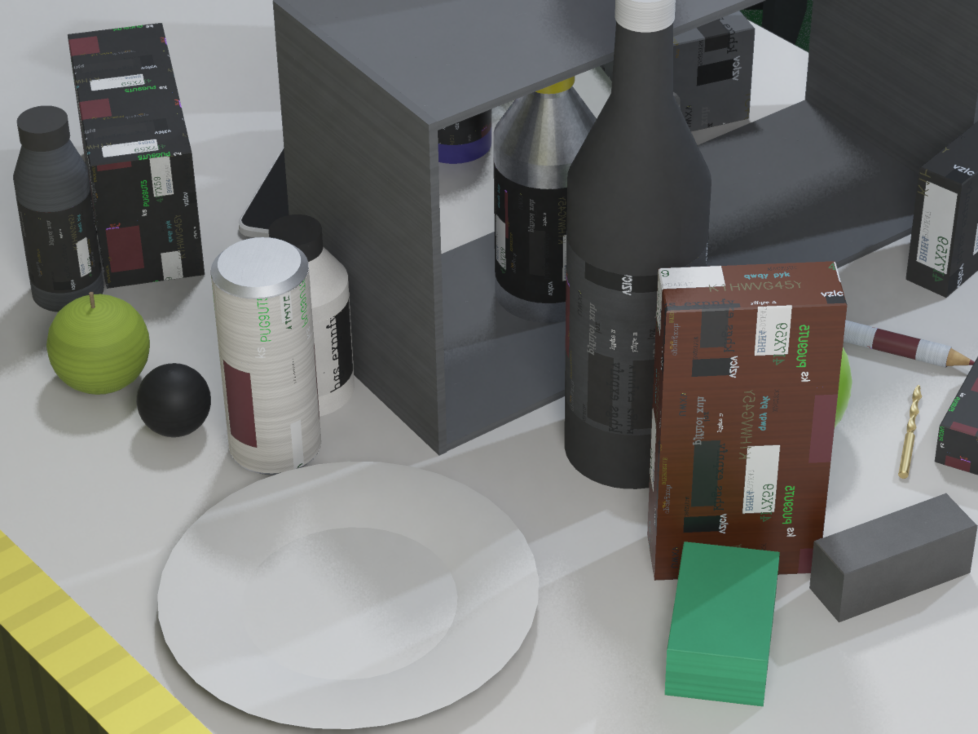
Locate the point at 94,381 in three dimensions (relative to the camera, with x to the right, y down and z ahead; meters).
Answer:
(-0.229, 0.008, 1.405)

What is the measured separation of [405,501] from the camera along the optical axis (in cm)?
134.1

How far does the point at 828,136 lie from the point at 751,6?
1.62 meters

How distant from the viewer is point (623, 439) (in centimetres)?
134.0

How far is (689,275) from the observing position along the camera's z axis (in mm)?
1212

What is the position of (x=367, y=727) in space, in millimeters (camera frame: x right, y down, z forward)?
(-61, 182, 1226)

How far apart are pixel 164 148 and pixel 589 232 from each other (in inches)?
12.88

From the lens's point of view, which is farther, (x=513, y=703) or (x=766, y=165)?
(x=766, y=165)

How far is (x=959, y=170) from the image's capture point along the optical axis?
4.771 ft

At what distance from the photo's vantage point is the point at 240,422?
53.22 inches

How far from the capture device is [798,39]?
3.16 metres

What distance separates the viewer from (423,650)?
4.139ft

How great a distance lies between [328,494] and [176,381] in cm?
11.3

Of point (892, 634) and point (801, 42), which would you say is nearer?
point (892, 634)

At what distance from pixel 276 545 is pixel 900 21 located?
0.54 meters

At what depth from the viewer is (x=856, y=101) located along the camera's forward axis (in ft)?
5.30

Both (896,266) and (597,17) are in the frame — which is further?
(896,266)
